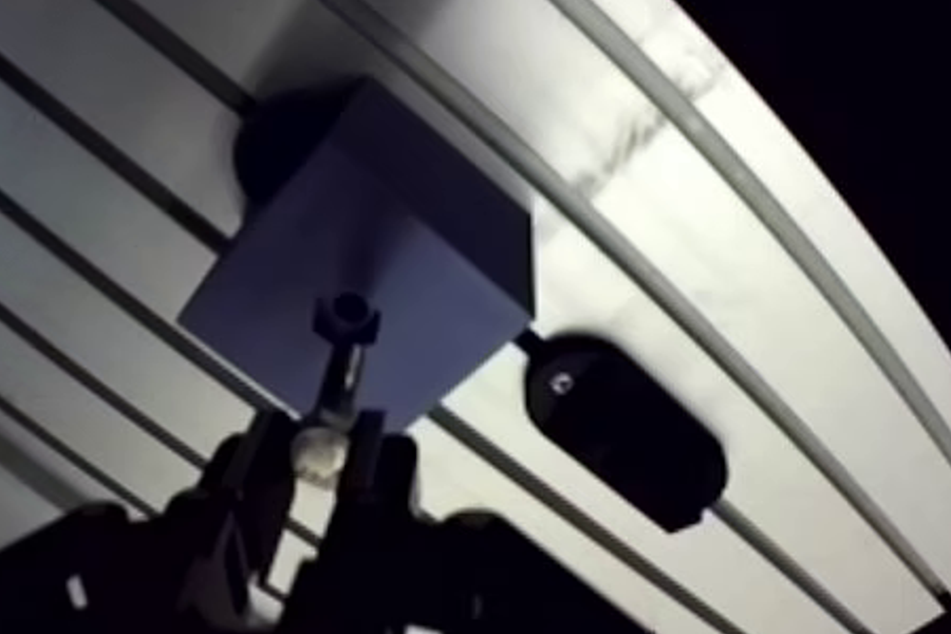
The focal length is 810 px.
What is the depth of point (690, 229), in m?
0.276
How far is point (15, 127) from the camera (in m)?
0.266
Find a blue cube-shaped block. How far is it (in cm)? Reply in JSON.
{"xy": [383, 222], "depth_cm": 20.8}
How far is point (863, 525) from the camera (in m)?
0.352
